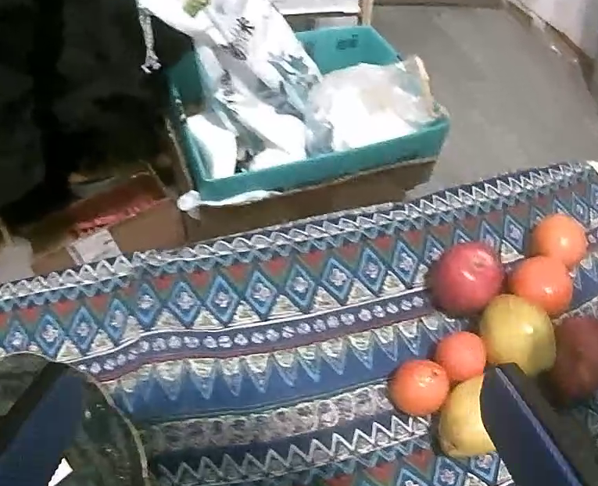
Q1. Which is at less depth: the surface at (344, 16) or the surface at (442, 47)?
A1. The surface at (344, 16)

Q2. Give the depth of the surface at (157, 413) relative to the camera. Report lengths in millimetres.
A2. 344 millimetres

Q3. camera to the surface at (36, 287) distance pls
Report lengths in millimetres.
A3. 414 millimetres

